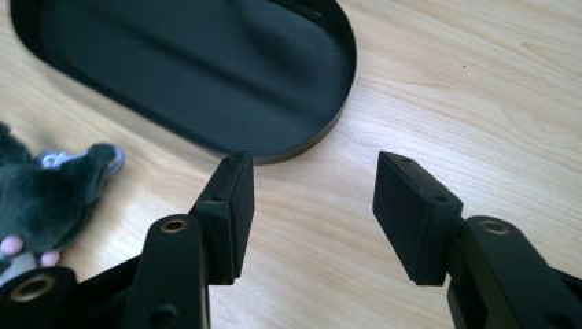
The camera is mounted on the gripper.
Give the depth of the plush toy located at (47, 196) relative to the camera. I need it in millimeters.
Estimated at 193 mm.
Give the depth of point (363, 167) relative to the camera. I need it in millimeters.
Estimated at 226 mm.
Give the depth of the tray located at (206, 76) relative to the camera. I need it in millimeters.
Estimated at 248 mm.
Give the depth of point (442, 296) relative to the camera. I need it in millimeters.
Estimated at 204 mm.
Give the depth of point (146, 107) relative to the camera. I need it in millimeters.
Estimated at 245 mm.
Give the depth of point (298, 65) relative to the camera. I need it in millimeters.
Estimated at 246 mm.
